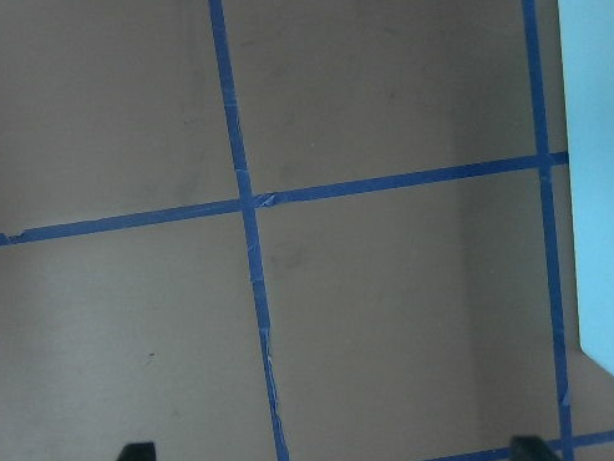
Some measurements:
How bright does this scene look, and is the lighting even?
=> The scene is fairly dim, with soft shadows making the light uneven.
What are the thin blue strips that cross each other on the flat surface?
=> Strips of blue tape
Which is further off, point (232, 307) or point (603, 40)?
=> point (232, 307)
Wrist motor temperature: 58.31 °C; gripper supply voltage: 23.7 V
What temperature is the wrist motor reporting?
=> The wrist motor is reporting 58.31 °C.
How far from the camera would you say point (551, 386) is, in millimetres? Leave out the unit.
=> 487
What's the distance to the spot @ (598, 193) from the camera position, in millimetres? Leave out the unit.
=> 423
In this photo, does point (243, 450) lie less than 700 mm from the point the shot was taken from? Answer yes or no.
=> Yes
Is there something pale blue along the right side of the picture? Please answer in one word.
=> Yes
